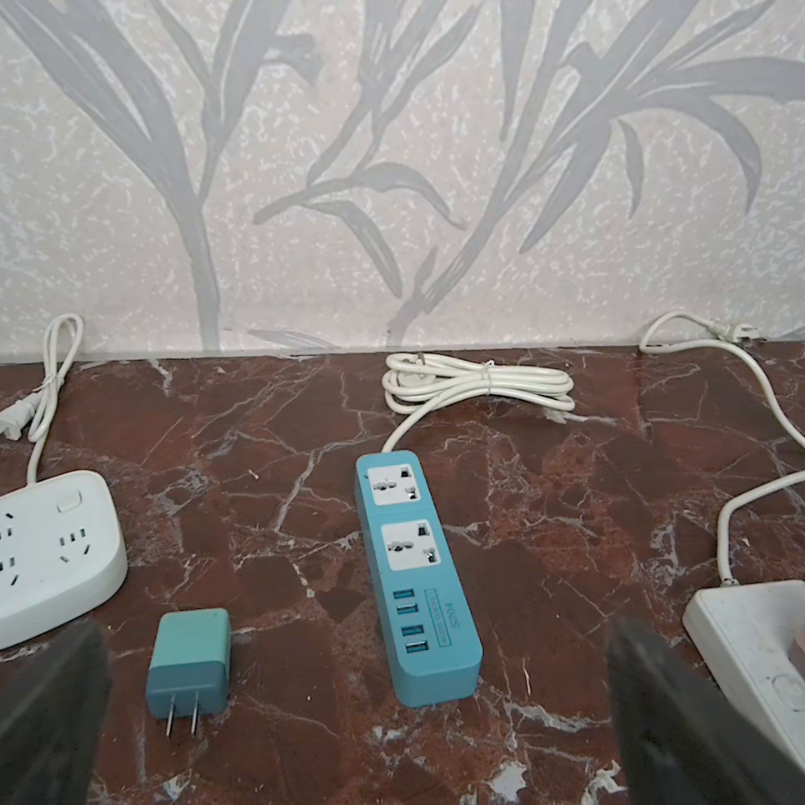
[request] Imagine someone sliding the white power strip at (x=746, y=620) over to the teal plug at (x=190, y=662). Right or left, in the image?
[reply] Left
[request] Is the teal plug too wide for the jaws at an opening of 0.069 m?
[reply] No
